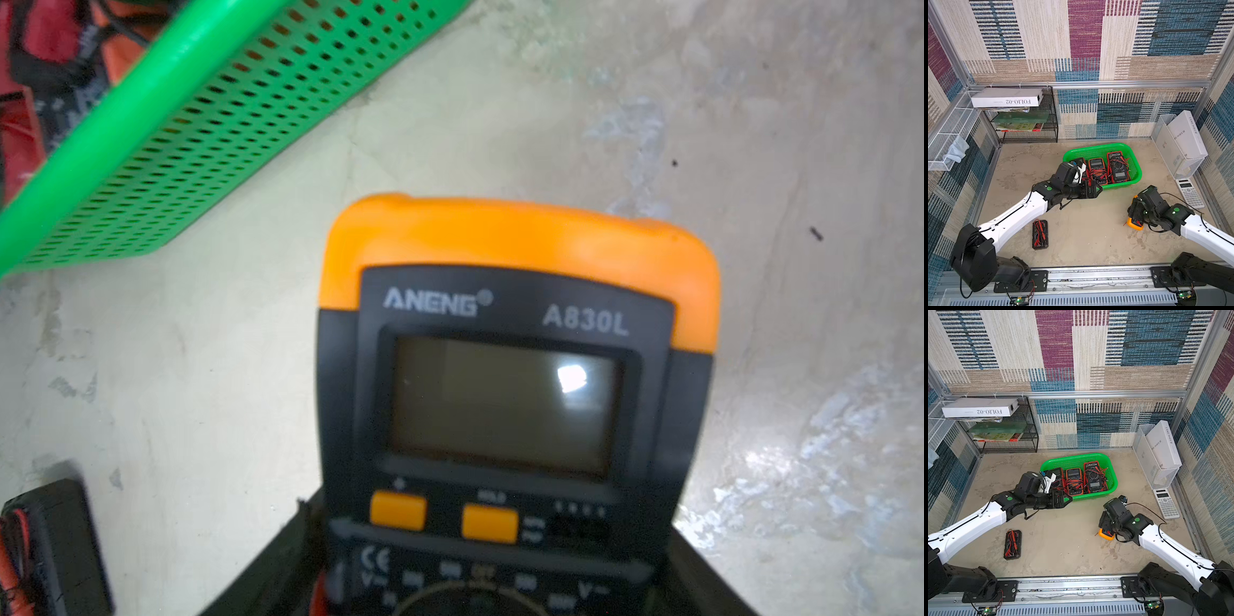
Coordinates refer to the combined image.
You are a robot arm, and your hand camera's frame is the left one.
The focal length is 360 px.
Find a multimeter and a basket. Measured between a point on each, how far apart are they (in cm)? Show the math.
Multimeter: pixel (521, 242), depth ≈ 6.3 cm
Basket: pixel (221, 148), depth ≈ 18.3 cm
Offset in the image plane ≈ 15.2 cm
Depth offset = 18.3 - 6.3 = 12.0 cm
Distance = √(offset in the image plane² + depth offset²) = √(15.2² + 12.0²) = 19.4 cm
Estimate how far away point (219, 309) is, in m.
0.247
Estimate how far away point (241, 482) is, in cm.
24.3
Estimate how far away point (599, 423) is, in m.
0.067
